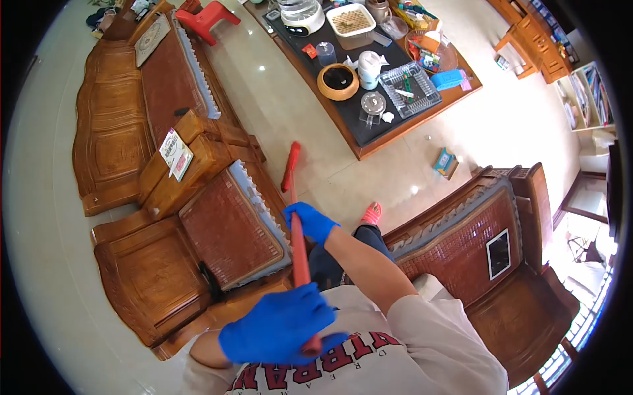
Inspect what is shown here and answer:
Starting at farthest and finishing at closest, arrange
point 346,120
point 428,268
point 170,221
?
point 170,221, point 428,268, point 346,120

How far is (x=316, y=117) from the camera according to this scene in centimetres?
119.5

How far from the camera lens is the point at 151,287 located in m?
0.700

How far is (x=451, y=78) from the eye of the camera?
20.60 inches

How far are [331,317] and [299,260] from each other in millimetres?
140

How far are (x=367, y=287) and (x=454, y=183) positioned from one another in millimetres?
1114

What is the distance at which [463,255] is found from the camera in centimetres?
71.7

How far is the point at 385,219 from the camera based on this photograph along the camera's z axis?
118.0 centimetres

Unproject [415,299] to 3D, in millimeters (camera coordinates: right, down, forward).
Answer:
(158, 163, 252)

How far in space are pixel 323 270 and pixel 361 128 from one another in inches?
20.49

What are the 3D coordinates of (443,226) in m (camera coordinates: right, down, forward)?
(0.582, 0.147, 0.757)

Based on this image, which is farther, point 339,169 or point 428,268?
point 339,169

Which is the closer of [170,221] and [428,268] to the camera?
[428,268]

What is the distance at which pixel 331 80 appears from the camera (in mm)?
632

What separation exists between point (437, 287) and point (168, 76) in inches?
77.07

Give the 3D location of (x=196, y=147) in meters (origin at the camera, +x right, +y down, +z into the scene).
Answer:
(-0.473, -0.188, 0.720)

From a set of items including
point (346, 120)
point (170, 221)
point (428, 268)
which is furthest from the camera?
point (170, 221)

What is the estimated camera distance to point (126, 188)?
0.805 meters

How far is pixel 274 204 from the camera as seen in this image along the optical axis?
3.741 feet

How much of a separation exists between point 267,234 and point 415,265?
67.4 cm

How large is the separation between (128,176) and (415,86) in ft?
4.842

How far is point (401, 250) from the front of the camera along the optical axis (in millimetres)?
797
